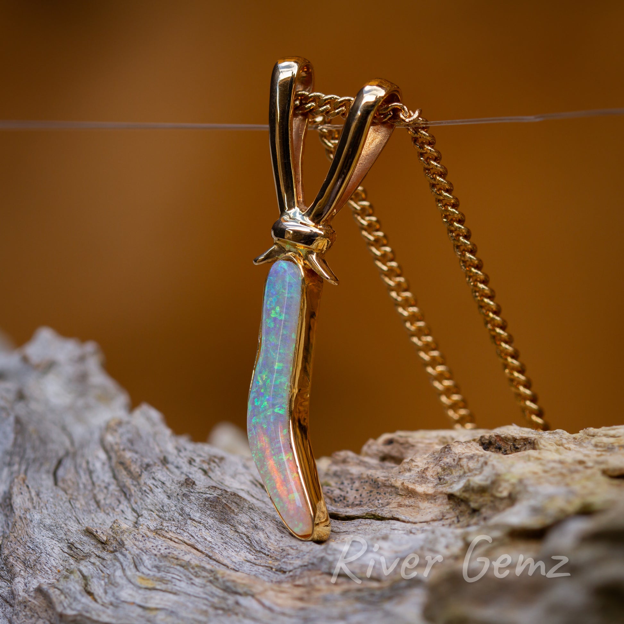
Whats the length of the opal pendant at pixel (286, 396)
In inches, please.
0.7 inches
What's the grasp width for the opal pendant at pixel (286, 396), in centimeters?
0.4 centimeters
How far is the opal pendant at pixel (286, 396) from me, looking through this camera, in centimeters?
5.4 centimeters
